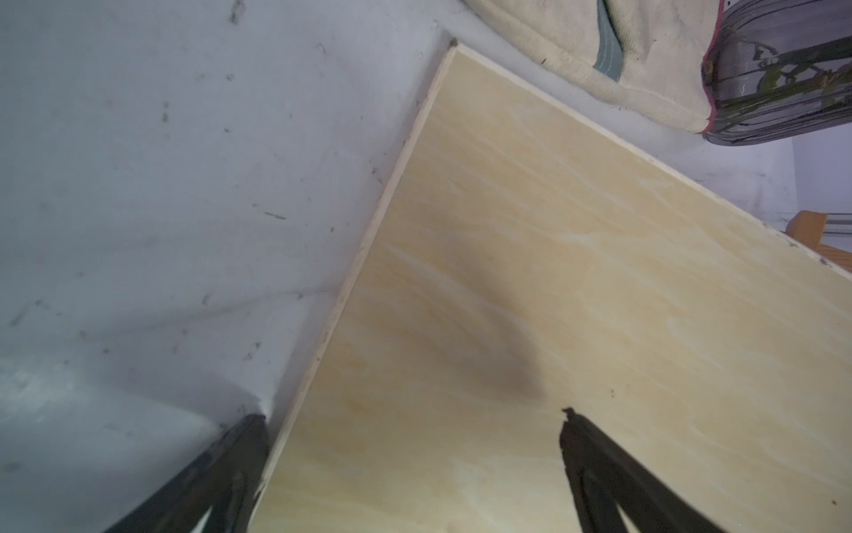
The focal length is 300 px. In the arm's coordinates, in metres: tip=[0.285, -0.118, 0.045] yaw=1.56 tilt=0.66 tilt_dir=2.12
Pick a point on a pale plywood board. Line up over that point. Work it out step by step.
Pale plywood board: at (560, 280)
Going straight down, the gripper lands at: (398, 408)
Gap right in the image ≈ 0.070 m
Gap up in the image ≈ 0.038 m
Image right, in the arm's axes = (cos(yaw), sin(yaw)) = (cos(1.56), sin(1.56)) = (0.011, 1.000)
Image up, in the arm's axes = (-sin(yaw), cos(yaw)) = (-1.000, 0.011)
Move = gap right × image right + gap up × image up = 0.070 × (0.011, 1.000) + 0.038 × (-1.000, 0.011) = (-0.037, 0.070) m
Goal = tip + move = (0.285, -0.118) + (-0.037, 0.070) = (0.248, -0.048) m
Length of the move = √((-0.037)² + 0.070²) = 0.079 m
Lined up before moving (within 0.02 m)? 0.079 ≥ 0.02, so no
